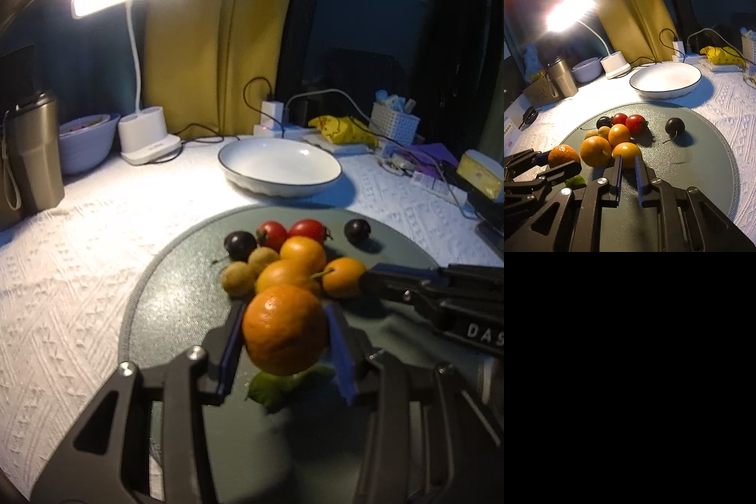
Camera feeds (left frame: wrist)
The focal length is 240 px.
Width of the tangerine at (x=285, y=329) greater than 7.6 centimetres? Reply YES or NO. NO
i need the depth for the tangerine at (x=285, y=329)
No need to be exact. 9 centimetres
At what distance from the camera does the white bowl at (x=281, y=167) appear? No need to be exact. 35 centimetres
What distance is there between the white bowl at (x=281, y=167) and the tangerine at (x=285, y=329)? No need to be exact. 30 centimetres
